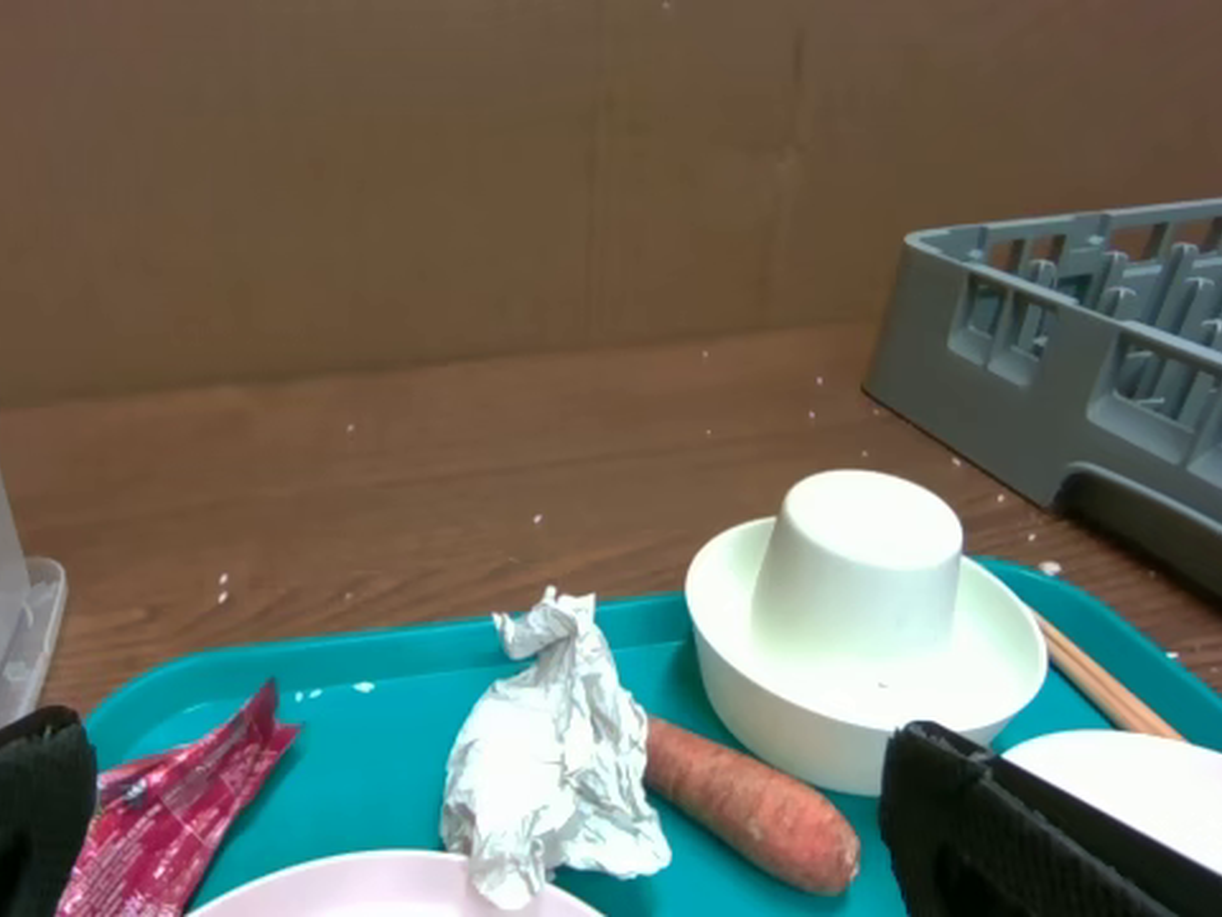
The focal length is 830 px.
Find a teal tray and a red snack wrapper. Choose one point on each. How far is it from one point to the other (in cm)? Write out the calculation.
Teal tray: at (350, 798), depth ≈ 28.8 cm
Red snack wrapper: at (174, 793), depth ≈ 26.5 cm
Difference across the image ≈ 5.4 cm
Depth difference = 28.8 - 26.5 = 2.3 cm
Total distance = √(difference across the image² + depth difference²) = √(5.4² + 2.3²) = 5.9 cm
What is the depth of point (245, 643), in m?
0.36
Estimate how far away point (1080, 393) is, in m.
0.41
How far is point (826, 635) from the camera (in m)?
0.27
